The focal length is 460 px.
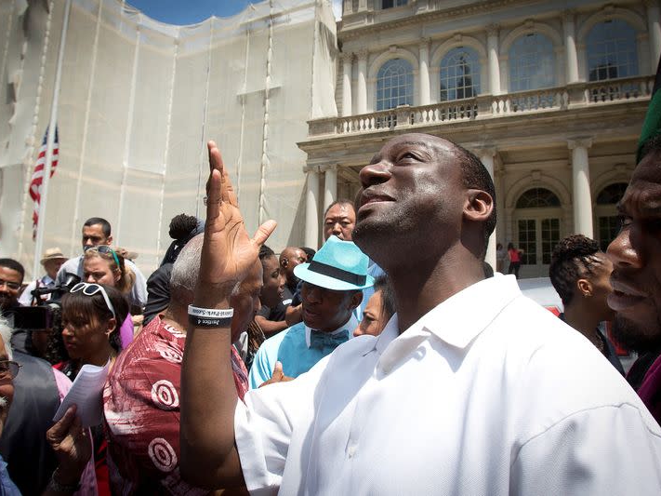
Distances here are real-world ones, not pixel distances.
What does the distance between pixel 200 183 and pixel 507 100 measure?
36.9ft

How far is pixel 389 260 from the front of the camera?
57.8 inches

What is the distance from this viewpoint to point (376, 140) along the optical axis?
15377mm

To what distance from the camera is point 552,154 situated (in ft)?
53.8

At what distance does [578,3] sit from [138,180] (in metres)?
17.4

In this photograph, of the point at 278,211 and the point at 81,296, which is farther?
the point at 278,211

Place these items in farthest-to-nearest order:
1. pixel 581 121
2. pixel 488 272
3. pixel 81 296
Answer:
pixel 581 121
pixel 488 272
pixel 81 296

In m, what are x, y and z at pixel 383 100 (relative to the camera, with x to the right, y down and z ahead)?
(2.19, -6.10, 19.11)

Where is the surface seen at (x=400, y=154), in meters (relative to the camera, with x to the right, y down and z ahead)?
(0.24, -0.32, 1.56)

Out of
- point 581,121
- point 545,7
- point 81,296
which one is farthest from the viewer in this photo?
point 545,7

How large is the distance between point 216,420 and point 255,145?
16840 mm

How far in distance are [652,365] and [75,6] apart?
63.2ft

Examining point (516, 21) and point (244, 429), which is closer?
point (244, 429)

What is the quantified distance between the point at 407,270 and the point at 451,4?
19.6 m

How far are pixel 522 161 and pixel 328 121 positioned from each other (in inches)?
284

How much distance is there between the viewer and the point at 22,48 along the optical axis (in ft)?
50.7

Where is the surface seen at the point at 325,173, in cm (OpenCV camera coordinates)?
(-17, -263, 1622)

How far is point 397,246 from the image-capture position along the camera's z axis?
1.42 meters

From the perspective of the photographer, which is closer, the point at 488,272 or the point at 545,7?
the point at 488,272

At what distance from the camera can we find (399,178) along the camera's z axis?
1.49 meters

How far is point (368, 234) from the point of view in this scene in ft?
4.69

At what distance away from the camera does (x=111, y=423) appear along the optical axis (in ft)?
5.25

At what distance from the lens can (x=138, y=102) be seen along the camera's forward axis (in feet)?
57.8
